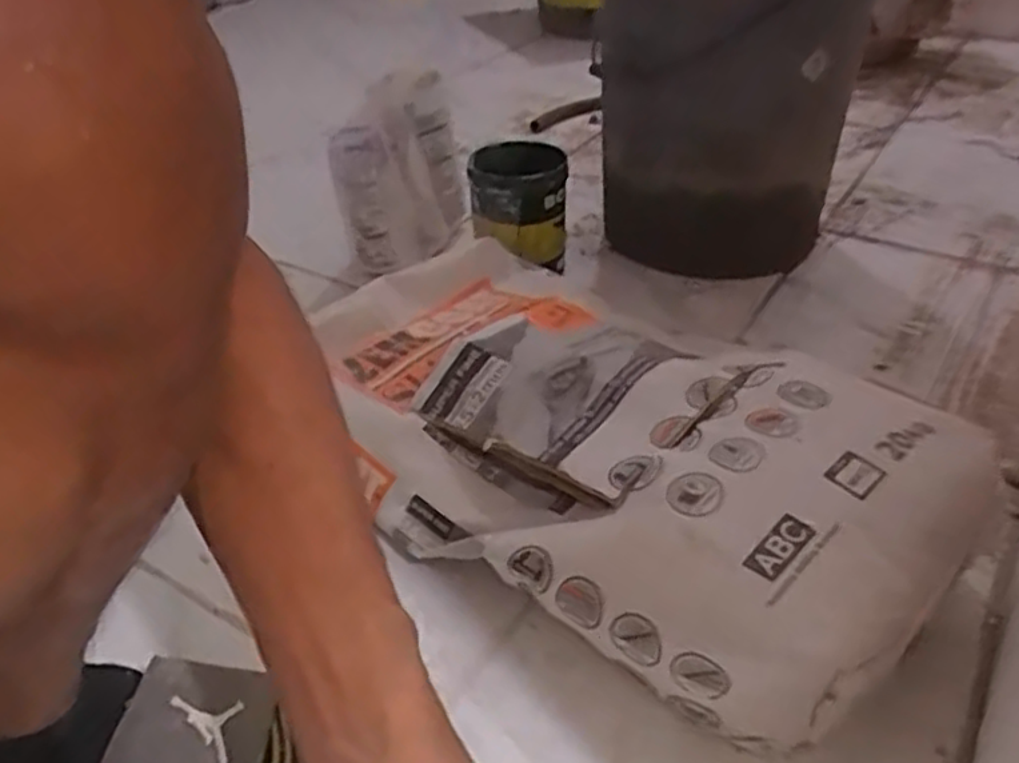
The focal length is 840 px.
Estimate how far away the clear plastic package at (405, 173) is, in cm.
93.6
